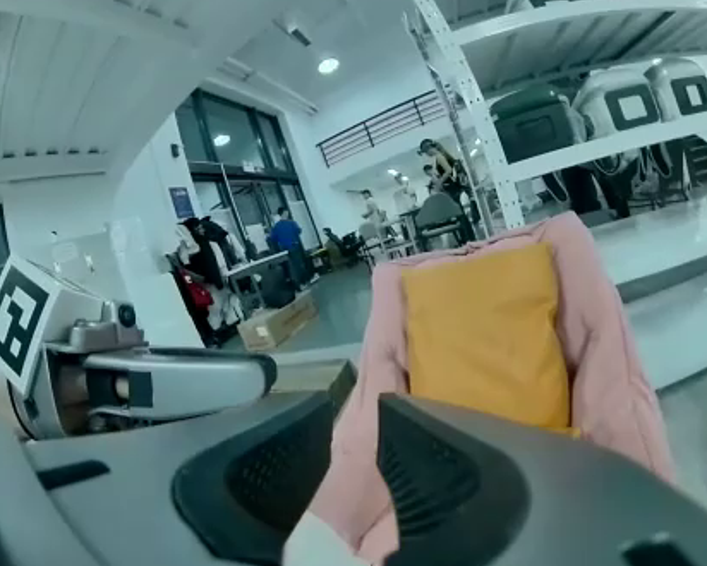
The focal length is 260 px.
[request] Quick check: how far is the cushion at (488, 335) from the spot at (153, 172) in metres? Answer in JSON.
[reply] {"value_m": 3.69}
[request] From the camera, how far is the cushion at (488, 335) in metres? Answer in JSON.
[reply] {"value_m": 0.50}
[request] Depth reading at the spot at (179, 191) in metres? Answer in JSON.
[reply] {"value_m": 2.85}
